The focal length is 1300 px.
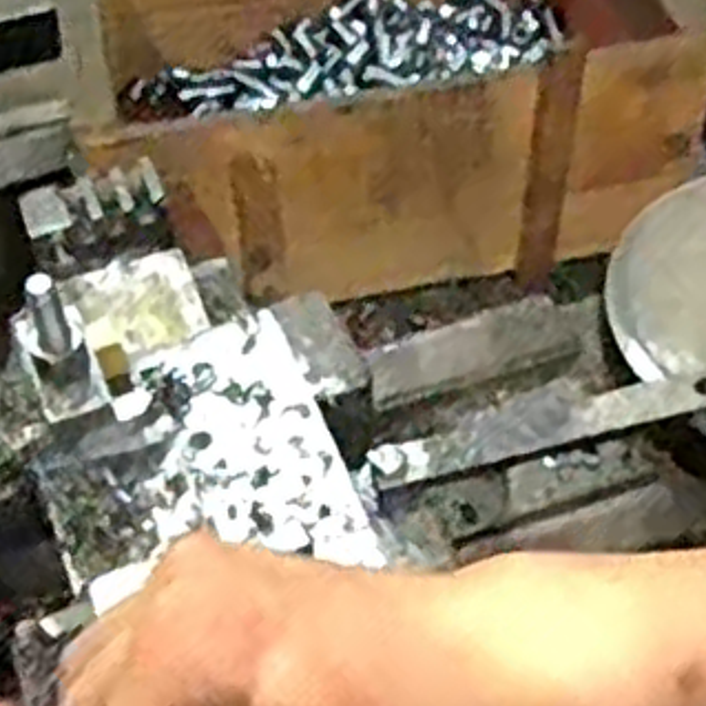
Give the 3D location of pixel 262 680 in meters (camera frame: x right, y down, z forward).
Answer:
(-0.019, 0.069, 0.269)

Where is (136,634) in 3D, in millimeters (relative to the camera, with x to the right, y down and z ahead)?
(-47, 61, 278)

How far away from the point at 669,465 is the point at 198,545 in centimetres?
36.1

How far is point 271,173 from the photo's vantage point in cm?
73.0

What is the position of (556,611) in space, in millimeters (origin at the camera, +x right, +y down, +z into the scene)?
(48, 61, 302)

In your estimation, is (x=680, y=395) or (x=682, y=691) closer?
(x=682, y=691)

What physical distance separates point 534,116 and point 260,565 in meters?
0.499

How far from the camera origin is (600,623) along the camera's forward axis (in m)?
0.301

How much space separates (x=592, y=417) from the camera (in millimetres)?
573

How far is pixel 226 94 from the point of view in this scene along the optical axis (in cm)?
89.1

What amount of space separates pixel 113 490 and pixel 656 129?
0.424m

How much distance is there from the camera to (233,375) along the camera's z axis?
0.528 metres

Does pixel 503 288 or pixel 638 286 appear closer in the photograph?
pixel 638 286

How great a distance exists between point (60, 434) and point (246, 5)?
19.62 inches

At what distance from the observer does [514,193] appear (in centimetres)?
78.0

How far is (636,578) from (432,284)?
0.509 m

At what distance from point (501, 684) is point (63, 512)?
0.822 ft

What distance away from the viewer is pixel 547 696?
286mm

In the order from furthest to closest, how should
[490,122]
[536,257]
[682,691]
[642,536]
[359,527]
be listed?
[536,257], [490,122], [642,536], [359,527], [682,691]

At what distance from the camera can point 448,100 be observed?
719 mm

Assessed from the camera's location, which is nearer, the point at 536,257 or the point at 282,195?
the point at 282,195

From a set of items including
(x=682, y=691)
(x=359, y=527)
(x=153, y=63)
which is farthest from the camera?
(x=153, y=63)

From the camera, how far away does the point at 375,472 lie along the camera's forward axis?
0.552 metres
